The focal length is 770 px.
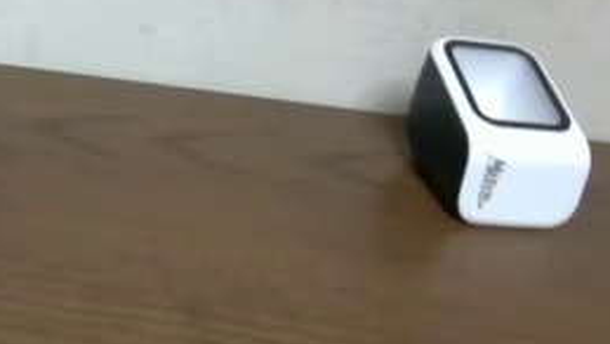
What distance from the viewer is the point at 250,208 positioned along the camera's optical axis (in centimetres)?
48.9

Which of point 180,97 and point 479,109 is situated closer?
point 479,109

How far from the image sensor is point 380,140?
62.7 centimetres

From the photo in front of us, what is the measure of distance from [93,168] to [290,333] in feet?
0.588

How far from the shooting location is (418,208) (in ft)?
1.778

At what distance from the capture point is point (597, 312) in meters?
0.484

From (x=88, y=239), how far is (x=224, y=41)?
263mm

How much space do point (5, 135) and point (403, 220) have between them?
0.271 metres

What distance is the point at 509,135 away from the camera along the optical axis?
525 millimetres

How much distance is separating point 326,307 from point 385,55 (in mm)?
302

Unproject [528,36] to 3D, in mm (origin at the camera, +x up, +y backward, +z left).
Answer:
(111, -682, -178)

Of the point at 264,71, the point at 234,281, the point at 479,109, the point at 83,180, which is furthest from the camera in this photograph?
the point at 264,71

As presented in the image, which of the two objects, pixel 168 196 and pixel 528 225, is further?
pixel 528 225

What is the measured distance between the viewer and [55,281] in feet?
1.232

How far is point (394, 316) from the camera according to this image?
0.428m

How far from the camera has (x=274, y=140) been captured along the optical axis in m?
0.583

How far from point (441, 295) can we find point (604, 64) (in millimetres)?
344

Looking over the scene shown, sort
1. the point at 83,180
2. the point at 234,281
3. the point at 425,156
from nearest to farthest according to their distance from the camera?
the point at 234,281 < the point at 83,180 < the point at 425,156

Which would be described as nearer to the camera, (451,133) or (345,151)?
(451,133)

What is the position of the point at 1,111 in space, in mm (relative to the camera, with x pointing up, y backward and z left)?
(43, -517, 216)

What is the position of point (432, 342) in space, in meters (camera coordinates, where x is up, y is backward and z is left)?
(-0.089, -0.418, -0.063)

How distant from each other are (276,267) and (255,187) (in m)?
0.088

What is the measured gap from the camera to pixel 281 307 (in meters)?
0.409
